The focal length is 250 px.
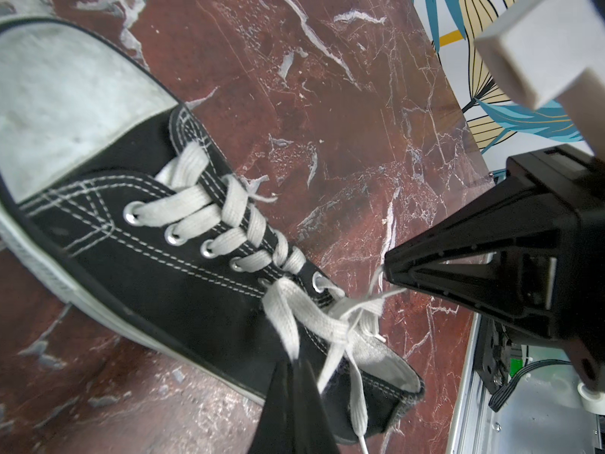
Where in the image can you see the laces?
(204,220)

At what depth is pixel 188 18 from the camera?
0.551 ft

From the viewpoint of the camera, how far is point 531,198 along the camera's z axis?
0.120 metres

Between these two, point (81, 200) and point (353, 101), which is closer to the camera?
point (81, 200)

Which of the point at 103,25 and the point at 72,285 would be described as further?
the point at 103,25

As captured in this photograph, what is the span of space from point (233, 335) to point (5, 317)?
0.090m

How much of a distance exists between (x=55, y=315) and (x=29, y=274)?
1.9 cm

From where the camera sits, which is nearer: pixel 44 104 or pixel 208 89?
pixel 44 104

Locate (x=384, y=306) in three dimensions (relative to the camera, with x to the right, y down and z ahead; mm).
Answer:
(76, 69, 241)

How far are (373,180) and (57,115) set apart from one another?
242 mm

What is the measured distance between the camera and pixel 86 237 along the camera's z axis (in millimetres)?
92

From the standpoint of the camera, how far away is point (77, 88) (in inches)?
3.53

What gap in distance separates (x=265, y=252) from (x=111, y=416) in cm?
9.6

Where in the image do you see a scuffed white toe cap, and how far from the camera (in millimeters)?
(59, 105), 87 millimeters

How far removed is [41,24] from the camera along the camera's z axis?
8.8 centimetres

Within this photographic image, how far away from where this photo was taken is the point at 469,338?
0.332m

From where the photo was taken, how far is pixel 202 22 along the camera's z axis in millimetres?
174

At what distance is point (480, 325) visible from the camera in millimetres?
355

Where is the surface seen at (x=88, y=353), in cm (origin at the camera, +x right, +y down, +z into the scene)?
(-9.5, 5.3, 10.8)
